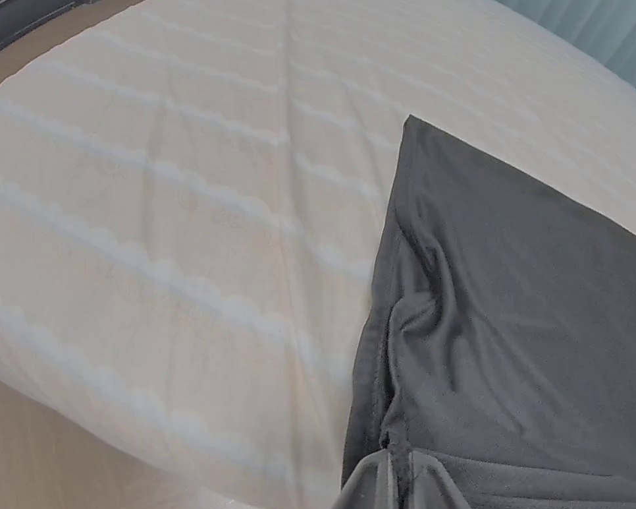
The picture puts the point at (156, 54) at a depth of 37.9cm.
The z-distance from the camera to the point at (253, 432) is 17.8cm.
The point at (573, 159) lies at roughly 40.2cm from the camera.
The distance from the camera to the point at (544, 316) comes out to 23.5cm.
In camera coordinates, the point at (143, 316) has a depth of 20.2cm.
A straight line from the point at (485, 415) to the point at (253, 432) would be 13.9cm long.
Between the point at (123, 105) and the point at (485, 415), the greater distance from the camera belongs to the point at (123, 105).
